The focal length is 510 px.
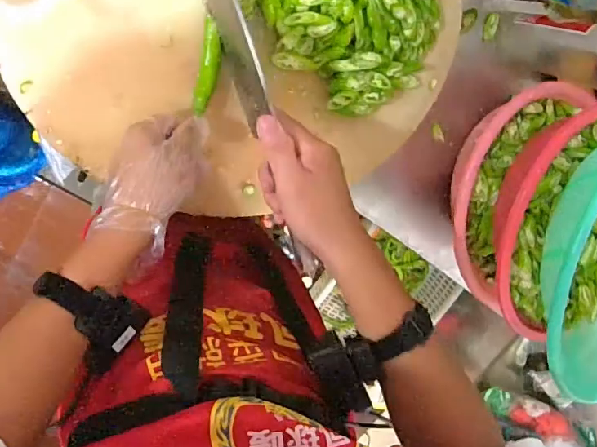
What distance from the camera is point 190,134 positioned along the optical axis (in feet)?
1.369

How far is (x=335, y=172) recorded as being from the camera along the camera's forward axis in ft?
1.299

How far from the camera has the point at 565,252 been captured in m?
0.366

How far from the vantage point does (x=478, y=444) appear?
35.3 centimetres

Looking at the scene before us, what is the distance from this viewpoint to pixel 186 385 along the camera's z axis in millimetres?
373

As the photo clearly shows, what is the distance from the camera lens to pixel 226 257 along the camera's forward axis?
580 millimetres

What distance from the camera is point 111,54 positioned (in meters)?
0.411

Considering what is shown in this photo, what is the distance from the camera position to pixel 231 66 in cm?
44.5

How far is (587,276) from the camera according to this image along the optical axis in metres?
0.455

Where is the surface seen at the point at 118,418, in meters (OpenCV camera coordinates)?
(-0.138, 0.158, 0.363)
